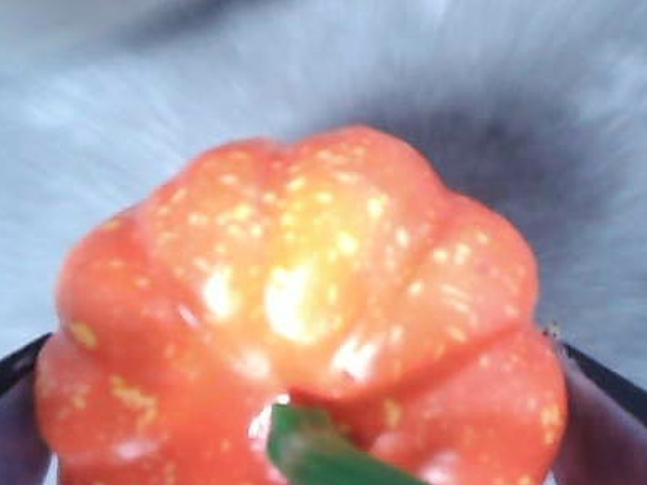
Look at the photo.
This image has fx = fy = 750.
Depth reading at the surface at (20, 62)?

Estimated at 18.1 cm.

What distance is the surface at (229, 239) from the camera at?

About 9.4 cm.

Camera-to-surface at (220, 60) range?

17.6 cm, roughly.

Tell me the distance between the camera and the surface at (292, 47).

17.4 cm, roughly.

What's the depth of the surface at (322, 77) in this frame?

That's 17.3 cm.

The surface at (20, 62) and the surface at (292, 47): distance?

They're about 6.7 cm apart.

